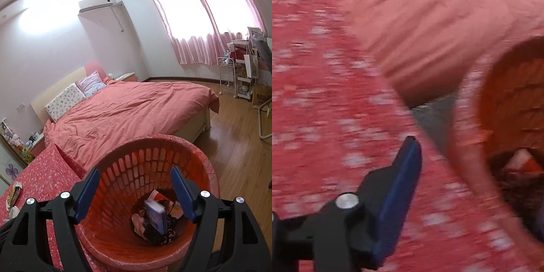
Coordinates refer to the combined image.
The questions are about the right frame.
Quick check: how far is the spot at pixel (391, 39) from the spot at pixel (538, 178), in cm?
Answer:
39.1 centimeters.
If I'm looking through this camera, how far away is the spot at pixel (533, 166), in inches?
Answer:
16.5 inches.
